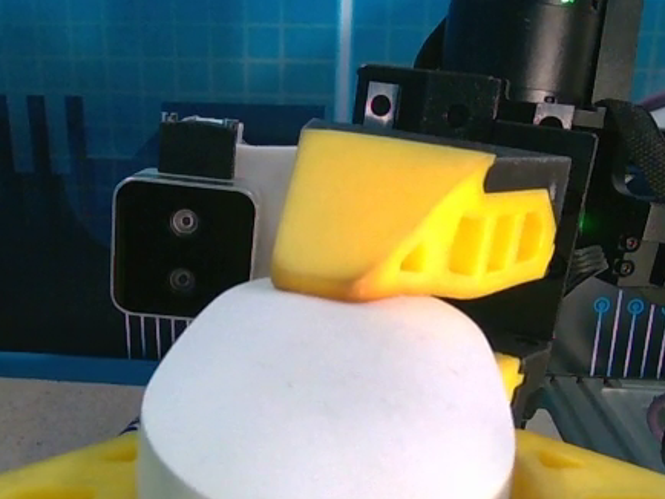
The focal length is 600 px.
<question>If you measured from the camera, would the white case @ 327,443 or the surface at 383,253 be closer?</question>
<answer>the white case @ 327,443</answer>
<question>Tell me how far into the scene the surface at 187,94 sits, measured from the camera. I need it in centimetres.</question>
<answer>62.8 centimetres</answer>
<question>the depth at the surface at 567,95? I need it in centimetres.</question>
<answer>21.0 centimetres</answer>
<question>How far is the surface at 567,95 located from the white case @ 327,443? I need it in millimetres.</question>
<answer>191 millimetres</answer>
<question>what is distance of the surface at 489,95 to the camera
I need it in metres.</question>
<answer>0.144 metres</answer>
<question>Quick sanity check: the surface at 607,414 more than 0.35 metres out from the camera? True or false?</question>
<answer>true</answer>
